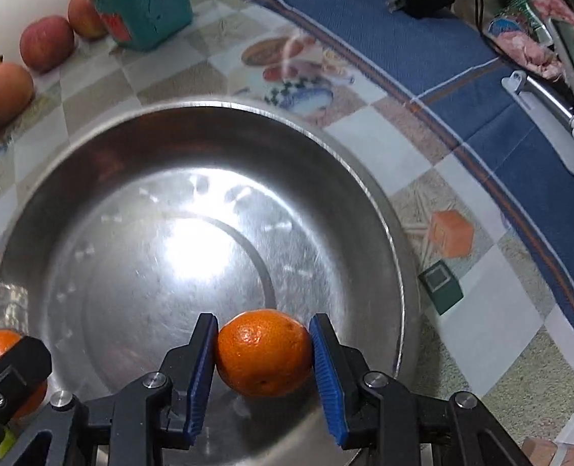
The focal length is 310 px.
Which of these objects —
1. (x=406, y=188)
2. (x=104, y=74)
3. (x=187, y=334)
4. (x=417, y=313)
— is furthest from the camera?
(x=104, y=74)

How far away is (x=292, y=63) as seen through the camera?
21.7cm

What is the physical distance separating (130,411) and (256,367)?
1.83 inches

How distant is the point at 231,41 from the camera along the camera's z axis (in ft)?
0.77

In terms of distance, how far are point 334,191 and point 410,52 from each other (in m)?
0.18

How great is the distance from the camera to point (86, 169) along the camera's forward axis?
0.538 feet

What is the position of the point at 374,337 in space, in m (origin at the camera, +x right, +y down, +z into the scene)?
(0.039, 0.045, 0.127)

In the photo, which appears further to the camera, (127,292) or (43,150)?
(43,150)

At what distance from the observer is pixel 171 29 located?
24.2 centimetres

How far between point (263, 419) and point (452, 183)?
171 millimetres

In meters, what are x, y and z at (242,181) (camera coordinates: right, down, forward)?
(-0.026, -0.030, 0.176)

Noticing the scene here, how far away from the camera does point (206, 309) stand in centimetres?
15.1

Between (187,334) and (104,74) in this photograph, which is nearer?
(187,334)

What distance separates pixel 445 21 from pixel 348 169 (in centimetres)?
28.2

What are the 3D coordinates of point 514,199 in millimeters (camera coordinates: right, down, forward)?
(155, -24, 169)

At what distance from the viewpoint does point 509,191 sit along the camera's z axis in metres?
0.17

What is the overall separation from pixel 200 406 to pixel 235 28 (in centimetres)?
29.7

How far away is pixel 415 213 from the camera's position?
16.6 cm

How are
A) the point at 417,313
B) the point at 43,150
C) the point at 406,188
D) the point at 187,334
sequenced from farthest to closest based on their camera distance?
the point at 43,150 > the point at 406,188 > the point at 187,334 > the point at 417,313

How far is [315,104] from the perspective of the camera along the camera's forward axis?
0.653 feet

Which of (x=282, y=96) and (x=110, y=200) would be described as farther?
(x=282, y=96)

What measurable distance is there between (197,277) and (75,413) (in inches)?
4.14

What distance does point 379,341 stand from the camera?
0.405ft
